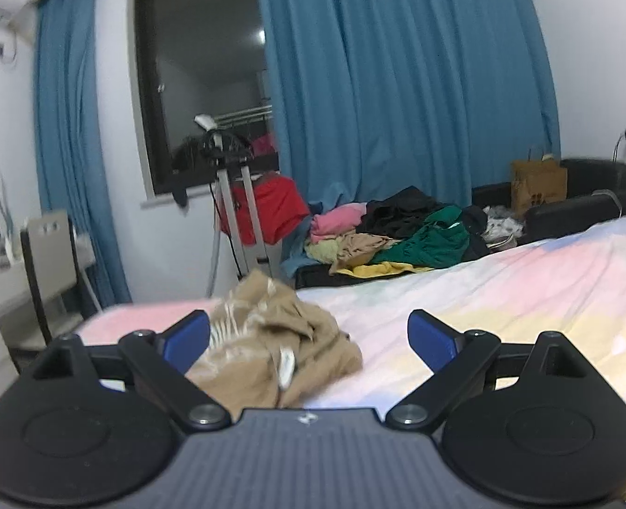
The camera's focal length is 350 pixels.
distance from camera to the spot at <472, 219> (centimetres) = 125.1
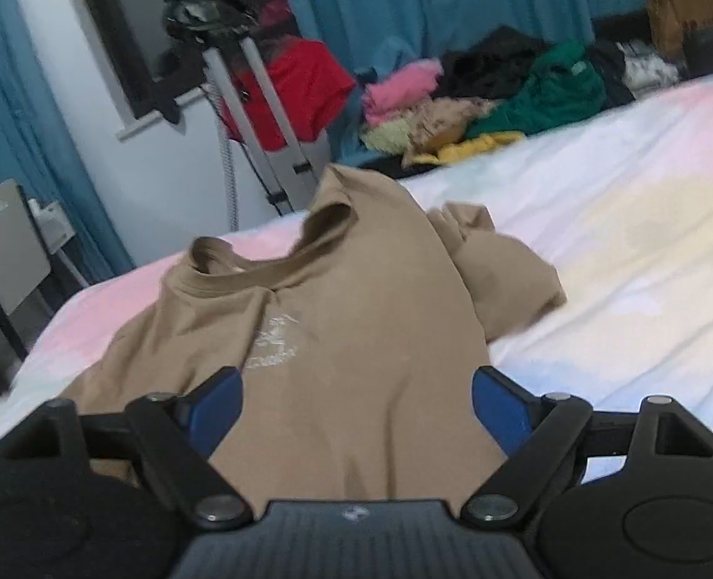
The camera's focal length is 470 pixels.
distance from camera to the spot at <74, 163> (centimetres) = 160.3
